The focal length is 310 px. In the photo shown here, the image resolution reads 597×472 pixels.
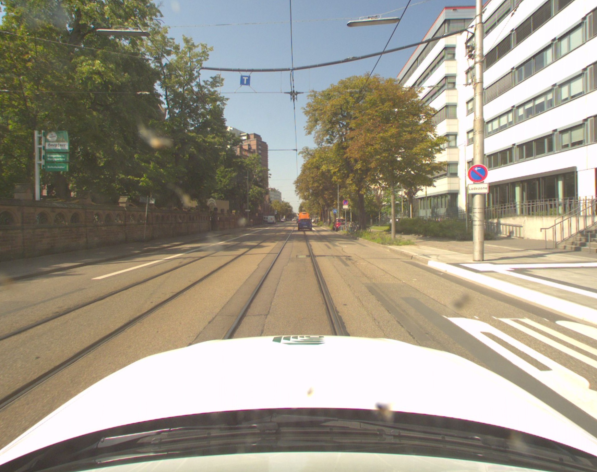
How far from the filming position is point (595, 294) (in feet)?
19.4

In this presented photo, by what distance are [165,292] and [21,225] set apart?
9223 millimetres

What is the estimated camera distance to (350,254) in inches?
540

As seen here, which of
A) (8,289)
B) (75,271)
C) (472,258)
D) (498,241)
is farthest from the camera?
(498,241)

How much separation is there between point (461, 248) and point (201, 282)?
1260 cm

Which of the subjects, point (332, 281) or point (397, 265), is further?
point (397, 265)

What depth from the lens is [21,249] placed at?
11.8 metres

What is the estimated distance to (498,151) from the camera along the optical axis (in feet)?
90.0

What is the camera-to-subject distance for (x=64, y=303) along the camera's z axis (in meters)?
6.06

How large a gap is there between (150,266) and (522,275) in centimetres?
1092

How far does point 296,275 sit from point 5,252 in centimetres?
1078

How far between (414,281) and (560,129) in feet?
68.9

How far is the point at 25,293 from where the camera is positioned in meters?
6.97

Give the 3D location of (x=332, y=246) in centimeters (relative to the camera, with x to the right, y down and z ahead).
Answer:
(188, 55, 1770)

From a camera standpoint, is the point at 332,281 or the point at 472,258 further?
the point at 472,258

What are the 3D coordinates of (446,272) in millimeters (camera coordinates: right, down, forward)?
(4376, 1064, 9459)

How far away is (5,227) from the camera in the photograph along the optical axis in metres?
11.2

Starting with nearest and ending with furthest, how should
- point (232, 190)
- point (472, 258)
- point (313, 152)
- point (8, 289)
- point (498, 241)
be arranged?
point (8, 289) → point (472, 258) → point (498, 241) → point (313, 152) → point (232, 190)

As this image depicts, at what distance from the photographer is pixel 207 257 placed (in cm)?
1309

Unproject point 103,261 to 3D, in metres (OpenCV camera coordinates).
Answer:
(-7.90, 0.99, 12.69)

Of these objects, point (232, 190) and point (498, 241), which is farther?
point (232, 190)

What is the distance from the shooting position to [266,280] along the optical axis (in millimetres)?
8048

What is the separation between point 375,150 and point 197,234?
2044 cm
